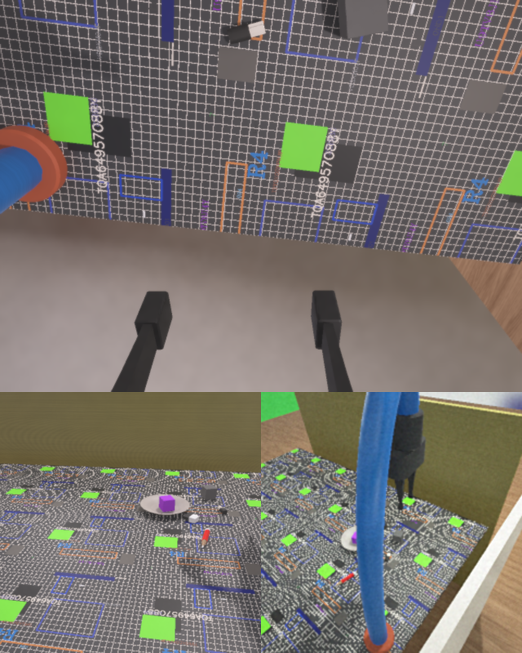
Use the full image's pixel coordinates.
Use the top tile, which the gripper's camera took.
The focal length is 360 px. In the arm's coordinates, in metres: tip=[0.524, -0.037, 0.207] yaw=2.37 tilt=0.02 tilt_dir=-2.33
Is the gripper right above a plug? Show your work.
Plug: at (245, 32)
Spot straight below the gripper: (257, 111)
Offset right in the image ≈ -0.010 m
Offset up in the image ≈ 0.081 m
Image right, in the arm's axes = (cos(yaw), sin(yaw)) = (cos(2.37), sin(2.37)) = (-0.717, 0.697)
Image up, in the arm's axes = (-sin(yaw), cos(yaw)) = (-0.697, -0.717)
Move = offset right * image right + offset up * image up = -0.010 * (-0.717, 0.697) + 0.081 * (-0.697, -0.717) = (-0.049, -0.065) m
Target = tip + move = (0.524, -0.037) + (-0.049, -0.065) = (0.475, -0.102) m
Distance to move = sqrt((-0.049)^2 + (-0.065)^2) = 0.081 m
Lined up (within 0.02 m)? 0.081 >= 0.02, so no
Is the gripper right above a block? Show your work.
Block: at (362, 17)
Spot straight below the gripper: (257, 111)
Offset right in the image ≈ 0.097 m
Offset up in the image ≈ 0.093 m
Image right, in the arm's axes = (cos(yaw), sin(yaw)) = (cos(2.37), sin(2.37)) = (-0.717, 0.697)
Image up, in the arm's axes = (-sin(yaw), cos(yaw)) = (-0.697, -0.717)
Move = offset right * image right + offset up * image up = 0.097 * (-0.717, 0.697) + 0.093 * (-0.697, -0.717) = (-0.134, 0.001) m
Target = tip + move = (0.524, -0.037) + (-0.134, 0.001) = (0.390, -0.036) m
Distance to move = sqrt((-0.134)^2 + 0.001^2) = 0.134 m
Lined up (within 0.02 m)? 0.134 >= 0.02, so no
